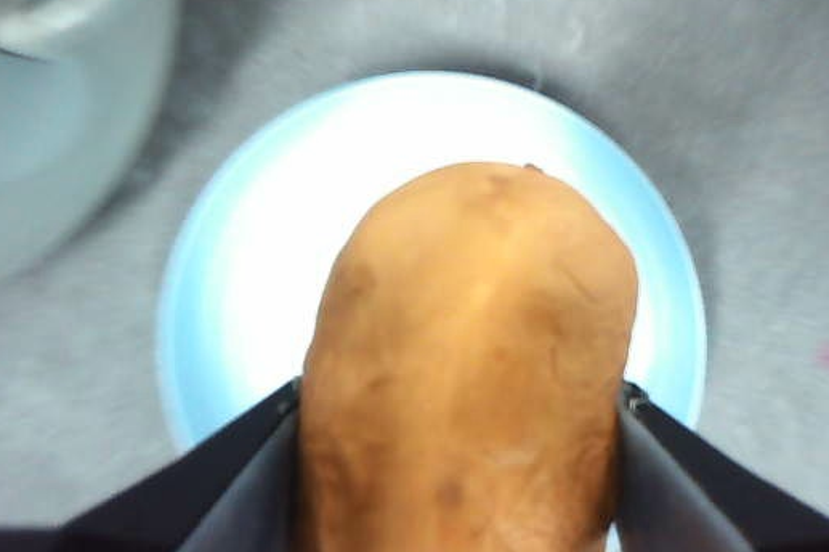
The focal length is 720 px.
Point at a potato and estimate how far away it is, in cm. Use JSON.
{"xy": [467, 355], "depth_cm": 9.8}
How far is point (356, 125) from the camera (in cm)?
27.0
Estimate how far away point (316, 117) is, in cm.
26.5
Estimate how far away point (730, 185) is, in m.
0.28
